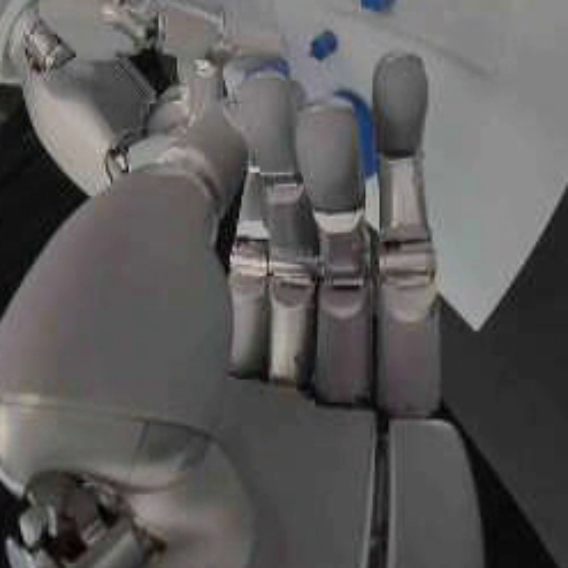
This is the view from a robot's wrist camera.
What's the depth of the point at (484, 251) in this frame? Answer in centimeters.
roughly 18.9 centimeters

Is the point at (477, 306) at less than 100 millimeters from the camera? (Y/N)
N

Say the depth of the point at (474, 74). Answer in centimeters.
roughly 12.8 centimeters

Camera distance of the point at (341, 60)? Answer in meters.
roughly 0.194 meters

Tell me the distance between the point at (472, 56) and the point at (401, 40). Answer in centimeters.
roughly 4.4 centimeters

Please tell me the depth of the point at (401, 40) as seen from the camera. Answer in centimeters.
roughly 14.7 centimeters

